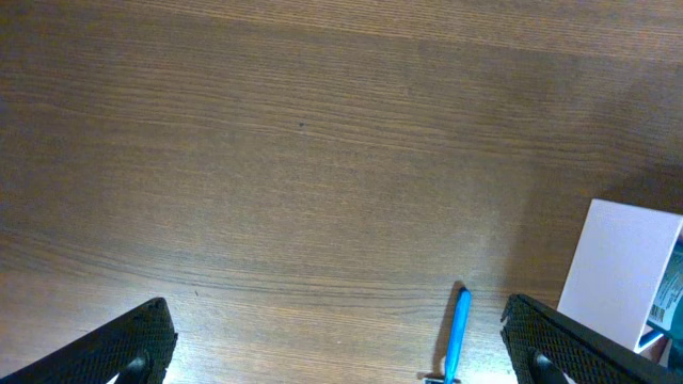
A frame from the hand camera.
Please tell me the depth of the spot at column 419, row 269 as seen from the camera.
a. 13.8 in b. 4.9 in c. 2.9 in d. 8.2 in
=> a
Please tell me the depth of the spot at column 97, row 234 as seen from the camera.
a. 14.0 in b. 62.2 in c. 6.7 in d. 29.5 in
=> a
Please tell me the depth of the spot at column 377, row 116 as seen from the camera.
a. 13.2 in b. 3.6 in c. 8.6 in d. 5.6 in
=> a
